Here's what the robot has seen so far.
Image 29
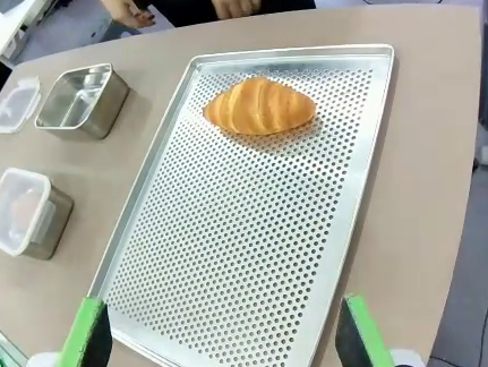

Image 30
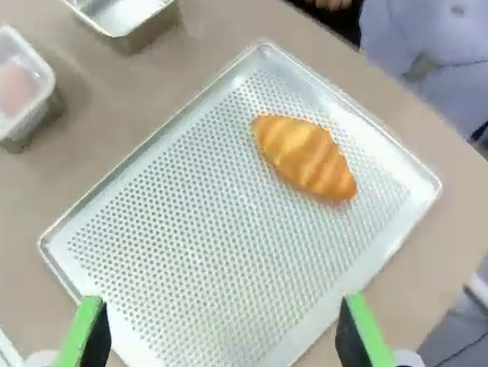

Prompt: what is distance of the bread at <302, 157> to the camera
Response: Somewhere near 444 millimeters.

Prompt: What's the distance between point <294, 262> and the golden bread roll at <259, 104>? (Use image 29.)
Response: Best guess: 173 millimeters.

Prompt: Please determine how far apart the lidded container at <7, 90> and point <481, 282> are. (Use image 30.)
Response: 1463 millimeters

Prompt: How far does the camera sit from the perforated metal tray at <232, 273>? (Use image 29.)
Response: That's 420 millimeters.

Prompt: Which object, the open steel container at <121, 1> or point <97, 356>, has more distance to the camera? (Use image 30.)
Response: the open steel container at <121, 1>

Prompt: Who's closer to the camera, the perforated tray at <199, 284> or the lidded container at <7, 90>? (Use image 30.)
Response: Looks like the perforated tray.

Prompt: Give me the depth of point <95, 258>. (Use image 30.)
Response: Around 458 millimeters.

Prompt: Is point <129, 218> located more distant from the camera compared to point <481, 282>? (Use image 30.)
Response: nope

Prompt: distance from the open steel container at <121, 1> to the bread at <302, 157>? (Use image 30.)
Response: approx 408 millimeters

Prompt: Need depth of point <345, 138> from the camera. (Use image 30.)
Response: Around 500 millimeters.

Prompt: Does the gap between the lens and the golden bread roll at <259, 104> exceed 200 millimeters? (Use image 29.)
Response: yep

